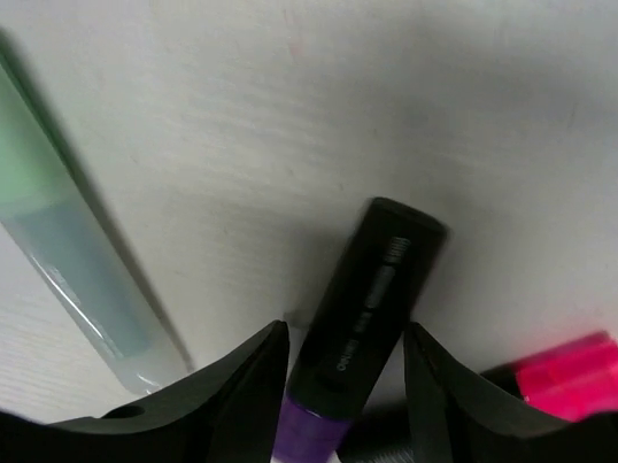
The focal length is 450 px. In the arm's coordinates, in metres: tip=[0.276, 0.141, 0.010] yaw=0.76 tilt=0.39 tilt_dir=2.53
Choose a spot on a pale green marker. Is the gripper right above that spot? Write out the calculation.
Pale green marker: pixel (44, 211)
Where the gripper would land: (345, 332)
Offset right in the image: about -0.079 m
Offset up in the image: about 0.045 m
Image right, in the arm's axes = (cos(yaw), sin(yaw)) = (cos(0.76), sin(0.76)) = (0.725, 0.689)
Image up, in the arm's axes = (-sin(yaw), cos(yaw)) = (-0.689, 0.725)
Move = offset right * image right + offset up * image up = -0.079 * (0.725, 0.689) + 0.045 * (-0.689, 0.725) = (-0.088, -0.022) m
New position = tip + move = (0.276, 0.141) + (-0.088, -0.022) = (0.188, 0.119) m
Distance to move = sqrt((-0.088)^2 + (-0.022)^2) = 0.091 m
Lined up (within 0.02 m)? 0.091 >= 0.02, so no
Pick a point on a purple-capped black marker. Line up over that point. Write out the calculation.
Purple-capped black marker: pixel (388, 259)
Where the gripper would land: (345, 332)
Offset right in the image: about 0.014 m
Offset up in the image: about 0.034 m
Image right, in the arm's axes = (cos(yaw), sin(yaw)) = (cos(0.76), sin(0.76)) = (0.725, 0.689)
Image up, in the arm's axes = (-sin(yaw), cos(yaw)) = (-0.689, 0.725)
Move = offset right * image right + offset up * image up = 0.014 * (0.725, 0.689) + 0.034 * (-0.689, 0.725) = (-0.013, 0.034) m
New position = tip + move = (0.276, 0.141) + (-0.013, 0.034) = (0.263, 0.175) m
Distance to move = sqrt((-0.013)^2 + 0.034^2) = 0.036 m
Already lined up (within 0.02 m)? 0.036 >= 0.02, so no
